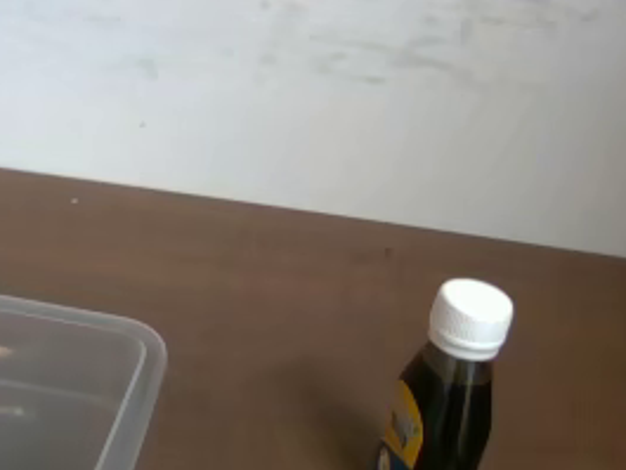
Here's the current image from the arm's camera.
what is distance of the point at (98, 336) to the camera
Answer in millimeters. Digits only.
279
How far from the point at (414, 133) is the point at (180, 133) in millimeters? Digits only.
188
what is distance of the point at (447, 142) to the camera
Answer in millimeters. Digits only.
632
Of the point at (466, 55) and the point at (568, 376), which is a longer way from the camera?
point at (466, 55)
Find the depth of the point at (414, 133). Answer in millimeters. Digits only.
628
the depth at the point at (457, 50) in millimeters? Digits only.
601
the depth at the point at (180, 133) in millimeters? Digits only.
617
